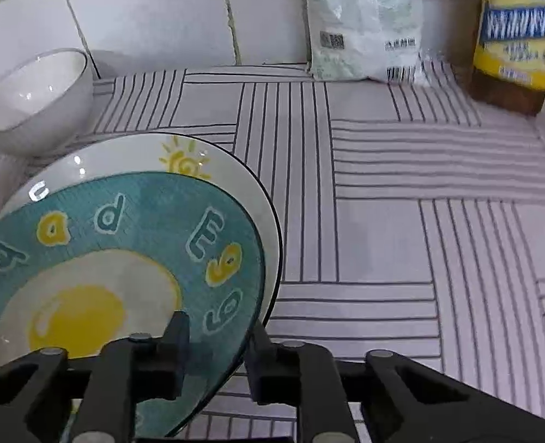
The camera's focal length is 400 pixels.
The z-distance from the camera to the white packet at (366, 4) is 10.6 inches.
From the camera's viewpoint, the closer of the surface at (173, 43) and the surface at (180, 261) is the surface at (180, 261).
Between the surface at (437, 80) and the surface at (424, 396), the one closer to the camera is the surface at (424, 396).
Of the surface at (179, 249) and the surface at (458, 71), the shallower in depth is the surface at (179, 249).
In camera coordinates, the surface at (122, 248) has a depth of 8.4 inches.
The distance from the surface at (424, 396) to the sun drawing at (186, 162) is 7.2 inches.
The depth of the sun drawing at (186, 162) is 8.8 inches.
